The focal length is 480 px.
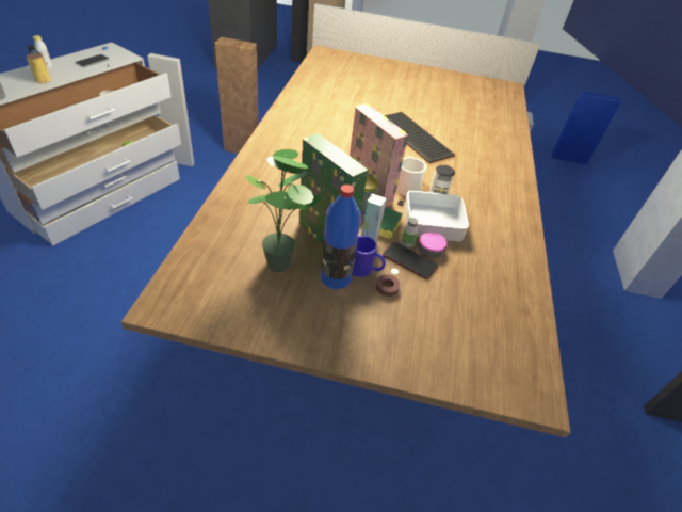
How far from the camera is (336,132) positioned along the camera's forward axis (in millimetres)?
1918

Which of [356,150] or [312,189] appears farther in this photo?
[356,150]

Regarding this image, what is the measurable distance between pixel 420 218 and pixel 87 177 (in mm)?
1734

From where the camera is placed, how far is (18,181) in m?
2.269

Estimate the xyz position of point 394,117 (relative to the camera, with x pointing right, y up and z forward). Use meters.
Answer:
(0.226, 0.579, 2.016)

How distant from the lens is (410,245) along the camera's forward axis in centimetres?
147.3

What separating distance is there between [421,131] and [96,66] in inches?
67.36

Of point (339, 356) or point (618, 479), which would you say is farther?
point (618, 479)

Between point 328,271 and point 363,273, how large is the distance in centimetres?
12.2

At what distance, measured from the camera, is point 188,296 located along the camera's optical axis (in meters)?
1.262

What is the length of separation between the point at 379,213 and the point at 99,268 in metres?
1.719

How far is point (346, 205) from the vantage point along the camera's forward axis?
115.2 centimetres

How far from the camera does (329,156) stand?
124.7 cm

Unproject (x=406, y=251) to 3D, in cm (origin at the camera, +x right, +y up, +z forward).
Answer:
(19.8, 1.4, 145.3)

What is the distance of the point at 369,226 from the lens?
1.393 metres

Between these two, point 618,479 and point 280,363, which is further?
point 618,479

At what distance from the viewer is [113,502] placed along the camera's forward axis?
65.93 inches

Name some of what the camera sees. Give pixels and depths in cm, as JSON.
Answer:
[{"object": "keyboard", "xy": [420, 139], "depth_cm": 191.3}, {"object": "sponge", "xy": [390, 222], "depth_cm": 150.0}, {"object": "bottle", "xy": [340, 240], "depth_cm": 120.0}, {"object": "mug", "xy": [410, 178], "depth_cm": 161.1}]
